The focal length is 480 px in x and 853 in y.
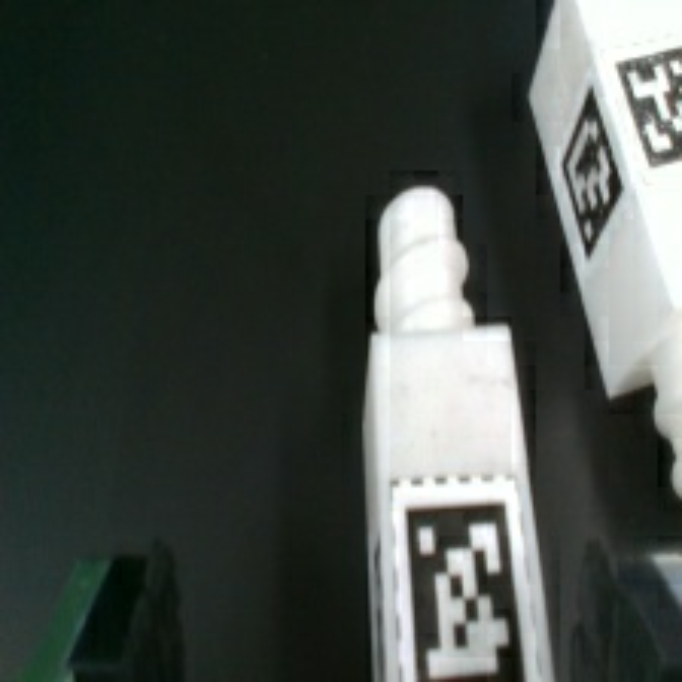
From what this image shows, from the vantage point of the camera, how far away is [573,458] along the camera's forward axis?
13.0cm

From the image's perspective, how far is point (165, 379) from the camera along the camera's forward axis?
5.31 inches

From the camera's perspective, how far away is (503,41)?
17.0 centimetres

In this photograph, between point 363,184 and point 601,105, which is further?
point 363,184

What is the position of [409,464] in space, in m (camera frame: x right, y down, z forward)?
(0.013, 0.015, 0.097)

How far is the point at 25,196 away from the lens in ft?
0.493

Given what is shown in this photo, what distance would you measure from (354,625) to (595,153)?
9.5 cm

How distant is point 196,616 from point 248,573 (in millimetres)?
13

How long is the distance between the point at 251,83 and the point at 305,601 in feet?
0.323

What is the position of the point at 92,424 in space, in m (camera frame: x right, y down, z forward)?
(-0.069, 0.014, 0.131)

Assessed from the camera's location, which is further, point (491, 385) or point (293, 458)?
point (293, 458)

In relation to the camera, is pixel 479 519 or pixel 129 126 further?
pixel 129 126

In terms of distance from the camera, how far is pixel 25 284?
142 millimetres

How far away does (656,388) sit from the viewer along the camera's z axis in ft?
0.433

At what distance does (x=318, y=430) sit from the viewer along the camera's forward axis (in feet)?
0.430

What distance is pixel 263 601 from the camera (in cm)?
11.9

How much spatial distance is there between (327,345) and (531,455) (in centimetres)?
5.8

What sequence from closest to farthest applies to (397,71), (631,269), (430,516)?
(430,516), (631,269), (397,71)

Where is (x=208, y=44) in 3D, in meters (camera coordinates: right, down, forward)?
(-0.048, -0.057, 0.168)

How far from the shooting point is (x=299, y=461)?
5.07 inches

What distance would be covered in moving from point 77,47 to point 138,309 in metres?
0.067

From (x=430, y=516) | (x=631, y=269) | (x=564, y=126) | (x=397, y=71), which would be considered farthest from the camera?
(x=397, y=71)

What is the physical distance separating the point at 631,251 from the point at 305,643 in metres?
0.098
